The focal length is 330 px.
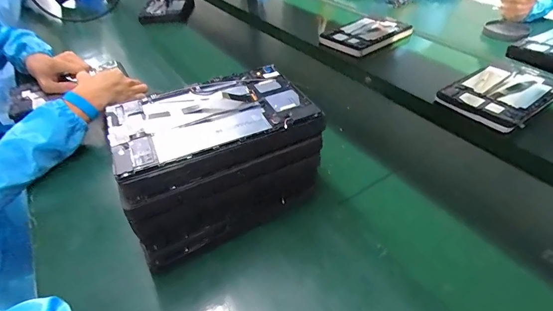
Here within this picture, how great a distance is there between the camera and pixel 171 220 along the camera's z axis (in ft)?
1.26

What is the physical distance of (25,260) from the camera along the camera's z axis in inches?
31.76

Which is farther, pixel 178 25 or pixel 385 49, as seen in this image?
pixel 178 25

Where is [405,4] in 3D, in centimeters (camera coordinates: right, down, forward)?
(50.8, -59.5, 131.3)

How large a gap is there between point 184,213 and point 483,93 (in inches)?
25.64

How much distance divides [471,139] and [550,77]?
11.61 inches

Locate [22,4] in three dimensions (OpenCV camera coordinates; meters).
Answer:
(-1.182, -0.702, 1.552)

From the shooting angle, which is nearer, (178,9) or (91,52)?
(178,9)

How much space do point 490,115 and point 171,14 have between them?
1.27m

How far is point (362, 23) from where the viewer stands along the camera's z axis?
106.3 centimetres

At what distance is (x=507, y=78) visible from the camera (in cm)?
74.5

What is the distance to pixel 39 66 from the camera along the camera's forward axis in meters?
0.86

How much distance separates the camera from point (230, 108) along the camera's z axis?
42.9cm

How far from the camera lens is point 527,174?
609mm

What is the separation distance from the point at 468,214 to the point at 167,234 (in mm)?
574

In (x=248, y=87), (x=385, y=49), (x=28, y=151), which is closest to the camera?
(x=248, y=87)

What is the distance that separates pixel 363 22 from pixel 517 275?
83.9 cm

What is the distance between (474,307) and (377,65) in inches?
27.94

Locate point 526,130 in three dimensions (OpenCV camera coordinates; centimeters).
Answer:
(53.1, -5.3, 71.0)

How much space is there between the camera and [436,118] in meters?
0.64

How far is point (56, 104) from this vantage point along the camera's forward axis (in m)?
0.62

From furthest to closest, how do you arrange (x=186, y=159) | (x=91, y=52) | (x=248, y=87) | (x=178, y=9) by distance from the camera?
(x=91, y=52) → (x=178, y=9) → (x=248, y=87) → (x=186, y=159)

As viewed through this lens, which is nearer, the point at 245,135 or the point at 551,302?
the point at 245,135
